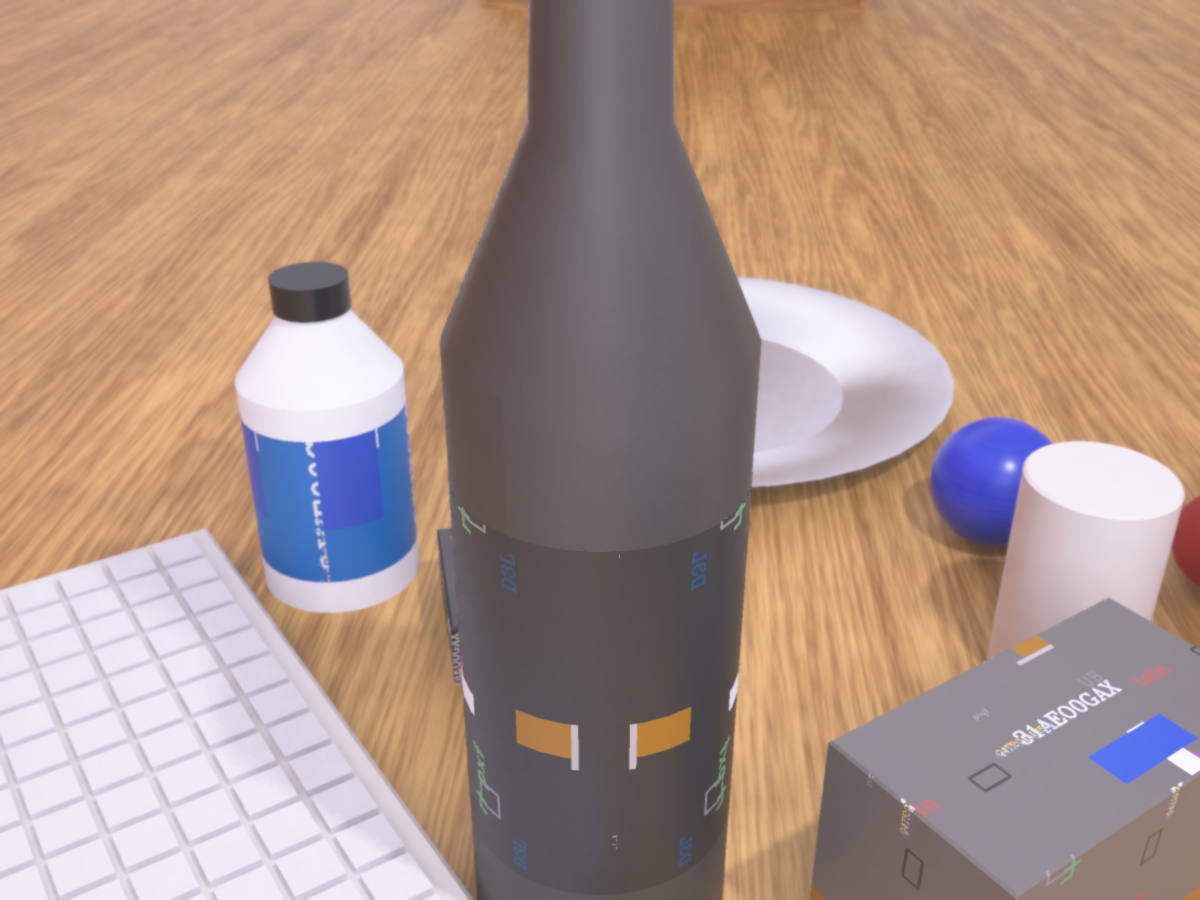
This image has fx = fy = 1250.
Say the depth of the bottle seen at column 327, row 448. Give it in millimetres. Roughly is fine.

474 millimeters

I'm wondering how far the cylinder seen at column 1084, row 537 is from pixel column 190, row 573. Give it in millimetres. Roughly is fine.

340 millimeters

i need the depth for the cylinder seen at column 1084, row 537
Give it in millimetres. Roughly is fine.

421 millimeters

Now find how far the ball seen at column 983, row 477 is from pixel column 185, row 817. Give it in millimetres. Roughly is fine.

335 millimeters

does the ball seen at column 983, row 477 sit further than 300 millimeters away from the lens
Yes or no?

yes

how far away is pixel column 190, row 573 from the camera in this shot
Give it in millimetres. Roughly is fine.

505 millimeters

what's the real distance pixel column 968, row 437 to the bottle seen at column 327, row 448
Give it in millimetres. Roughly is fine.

268 millimeters

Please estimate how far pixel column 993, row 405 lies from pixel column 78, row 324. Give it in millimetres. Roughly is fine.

544 millimeters

